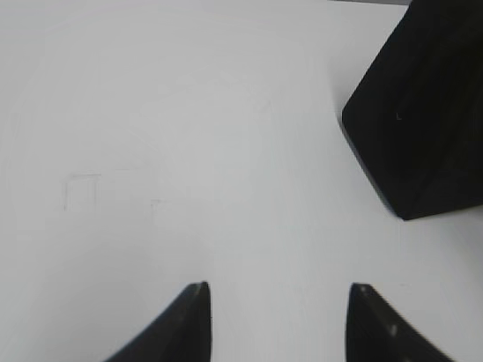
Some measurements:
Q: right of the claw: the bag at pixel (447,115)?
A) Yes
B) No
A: A) Yes
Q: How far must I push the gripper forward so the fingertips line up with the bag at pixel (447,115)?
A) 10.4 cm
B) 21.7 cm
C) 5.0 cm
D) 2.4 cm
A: B) 21.7 cm
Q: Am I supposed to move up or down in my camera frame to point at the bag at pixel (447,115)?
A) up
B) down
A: A) up
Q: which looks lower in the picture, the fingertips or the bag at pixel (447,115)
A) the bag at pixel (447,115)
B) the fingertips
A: B) the fingertips
